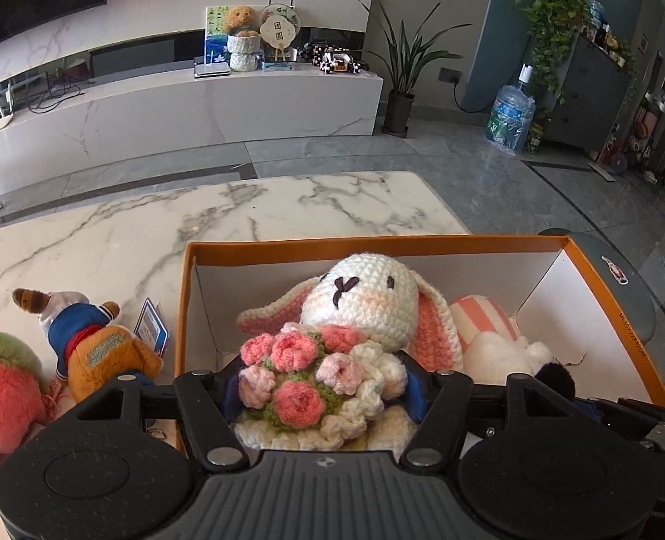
If I'm looking through this camera, how far away is point [414, 36]? 1.419 m
I want to know how far point [514, 395] is from the camera. 0.080 m
What is the depth value of point [152, 152]? 1.207 m
Depth reading at point [458, 93]? 1.838 m
Give an estimate of the distance between point [414, 36] and point [526, 284]. 1.695 m
Give the depth of point [370, 411] relative to the camera. 0.105 m
